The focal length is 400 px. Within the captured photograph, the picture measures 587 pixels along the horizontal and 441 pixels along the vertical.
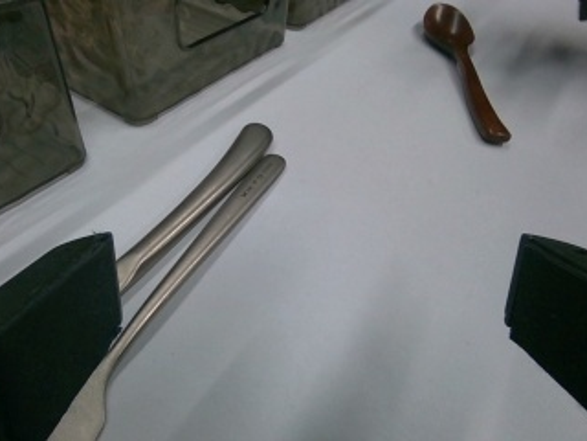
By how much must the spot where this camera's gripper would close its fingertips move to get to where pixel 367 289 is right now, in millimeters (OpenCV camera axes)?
(25, 20, 48)

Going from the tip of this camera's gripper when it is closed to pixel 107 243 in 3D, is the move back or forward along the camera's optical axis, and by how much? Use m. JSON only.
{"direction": "back", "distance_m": 0.035}

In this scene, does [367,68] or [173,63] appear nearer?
[173,63]

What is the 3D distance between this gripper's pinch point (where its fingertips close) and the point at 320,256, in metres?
0.058

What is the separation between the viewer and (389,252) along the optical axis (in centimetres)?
17.7

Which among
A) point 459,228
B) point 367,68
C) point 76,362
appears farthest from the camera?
point 367,68

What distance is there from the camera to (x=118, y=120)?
0.217 meters

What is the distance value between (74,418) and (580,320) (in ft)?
0.429

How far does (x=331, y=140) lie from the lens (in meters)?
0.229

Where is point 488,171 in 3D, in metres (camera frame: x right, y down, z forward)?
(0.109, -0.027, 0.227)

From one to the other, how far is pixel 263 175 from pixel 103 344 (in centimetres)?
12.9

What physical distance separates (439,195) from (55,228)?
18.1 cm

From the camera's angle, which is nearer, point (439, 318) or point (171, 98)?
point (439, 318)

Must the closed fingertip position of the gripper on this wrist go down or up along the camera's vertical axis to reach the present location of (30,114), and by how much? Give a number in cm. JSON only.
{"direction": "up", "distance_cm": 5.0}

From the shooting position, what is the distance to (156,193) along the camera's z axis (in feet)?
0.603

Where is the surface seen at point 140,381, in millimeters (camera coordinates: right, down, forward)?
(-49, 52, 126)

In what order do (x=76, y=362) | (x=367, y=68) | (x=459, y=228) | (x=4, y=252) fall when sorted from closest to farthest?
(x=76, y=362) → (x=4, y=252) → (x=459, y=228) → (x=367, y=68)

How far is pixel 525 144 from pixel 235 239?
19.4 cm

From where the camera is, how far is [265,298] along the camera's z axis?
6.03 inches

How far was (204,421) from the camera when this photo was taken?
12.1 cm

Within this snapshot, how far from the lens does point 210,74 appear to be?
243 mm

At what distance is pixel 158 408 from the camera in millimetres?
121

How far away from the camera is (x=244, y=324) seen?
144 millimetres

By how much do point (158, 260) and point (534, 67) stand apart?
1.087ft

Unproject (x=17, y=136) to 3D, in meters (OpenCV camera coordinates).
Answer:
(-0.111, -0.034, 0.155)

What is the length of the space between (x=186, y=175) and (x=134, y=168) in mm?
26

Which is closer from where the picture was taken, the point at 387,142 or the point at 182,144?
the point at 182,144
